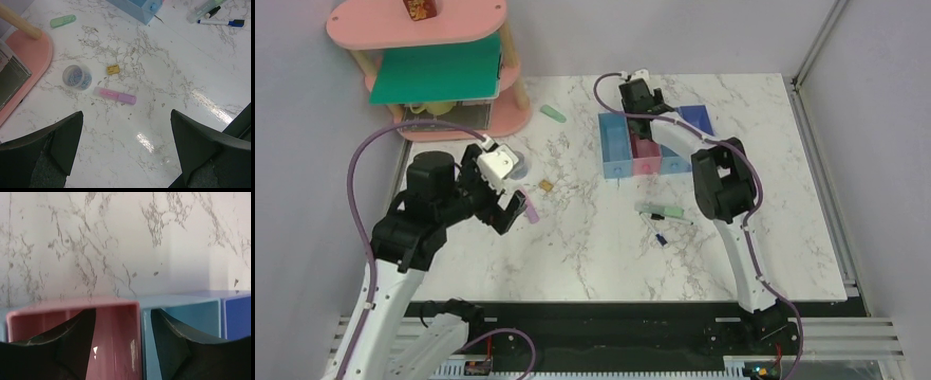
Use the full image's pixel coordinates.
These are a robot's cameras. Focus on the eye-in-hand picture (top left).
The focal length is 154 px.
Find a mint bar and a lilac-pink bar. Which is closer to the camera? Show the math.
Mint bar: pixel (62, 20), depth: about 47.7 cm
Lilac-pink bar: pixel (116, 96), depth: about 40.2 cm
Depths: 40.2 < 47.7
Closer to the camera: lilac-pink bar
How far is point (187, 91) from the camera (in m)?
0.38
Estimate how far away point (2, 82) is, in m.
0.45
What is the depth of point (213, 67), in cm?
37.6
